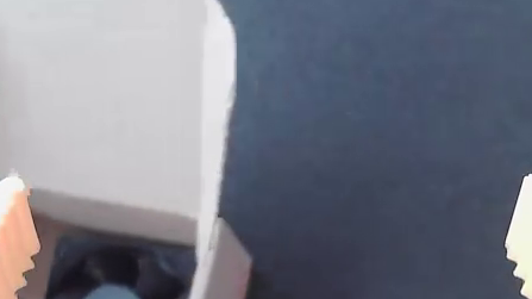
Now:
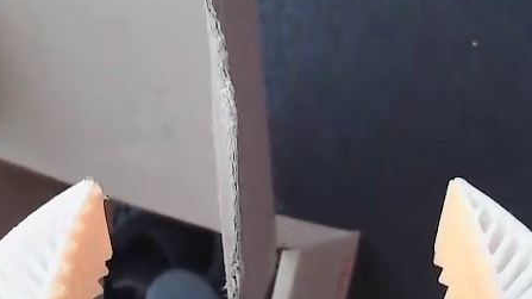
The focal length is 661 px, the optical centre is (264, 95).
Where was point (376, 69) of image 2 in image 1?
[260, 152]
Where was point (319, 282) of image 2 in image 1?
[228, 271]
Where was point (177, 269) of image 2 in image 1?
[110, 284]
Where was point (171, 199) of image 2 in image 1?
[128, 190]
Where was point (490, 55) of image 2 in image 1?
[346, 139]
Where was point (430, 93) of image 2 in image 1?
[301, 166]
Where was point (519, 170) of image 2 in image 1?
[372, 216]
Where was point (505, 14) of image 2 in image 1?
[357, 111]
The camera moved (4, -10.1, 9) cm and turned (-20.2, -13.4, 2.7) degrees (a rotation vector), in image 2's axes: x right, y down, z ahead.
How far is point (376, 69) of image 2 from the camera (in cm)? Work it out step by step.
In image 1: (260, 152)
Lens distortion: small
Without the rotation = (260, 152) rotated by (20.2, 13.4, -2.7) degrees = (419, -92)
Disparity in y = -92 - 69 = -161 px
Pixels from centre = -92 - 95 = -187 px
Depth = (focal length × move down - pixels from centre × move ahead) / disparity = (661 × (-10.1) - (-187) × 9) / (-161) = (-6676.1 - (-1683)) / (-161) = -4993.1 / (-161) = 31.0 cm
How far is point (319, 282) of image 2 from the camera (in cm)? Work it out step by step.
In image 1: (228, 271)
Lens distortion: too large to triangulate
Depth ≈ 24.3 cm
